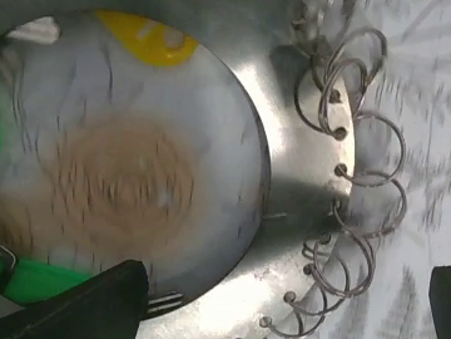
Looking at this frame, should the TCP go left to align with the yellow-tagged key?
Yes
Is the yellow-tagged key still farther away than 2 centimeters along the line the tool tip is pointing?
Yes
